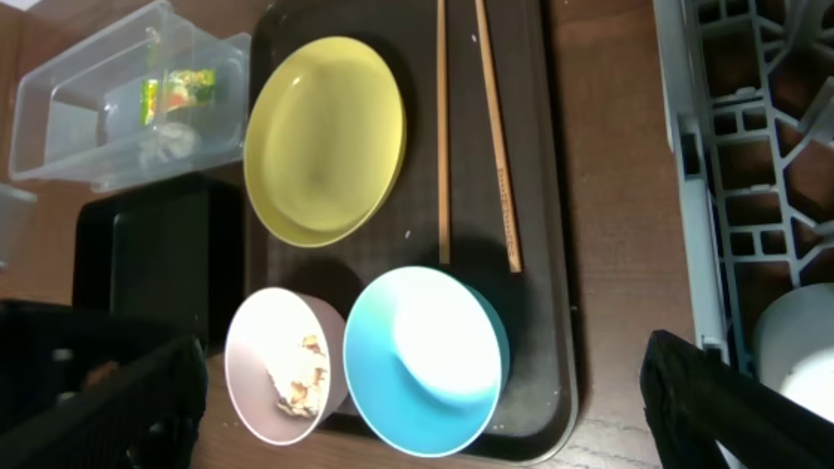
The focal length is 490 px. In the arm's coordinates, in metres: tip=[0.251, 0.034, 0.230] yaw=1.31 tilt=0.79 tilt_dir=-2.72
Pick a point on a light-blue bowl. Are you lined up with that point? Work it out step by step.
Light-blue bowl: pixel (423, 386)
Spot straight below the gripper: (623, 308)
Offset right in the picture ≈ -0.141 m
Offset up in the picture ≈ -0.062 m
Picture right, in the arm's axes = (cos(yaw), sin(yaw)) = (cos(1.31), sin(1.31)) = (0.258, 0.966)
Picture up, in the arm's axes = (-sin(yaw), cos(yaw)) = (-0.966, 0.258)
Move = offset right × picture right + offset up × picture up = -0.141 × (0.258, 0.966) + (-0.062) × (-0.966, 0.258) = (0.024, -0.152) m
New position = tip + move = (0.251, 0.034) + (0.024, -0.152) = (0.275, -0.118) m
Length of the move = √(0.024² + (-0.152)²) = 0.154 m
Lined up (within 0.02 m)? 0.154 ≥ 0.02, so no
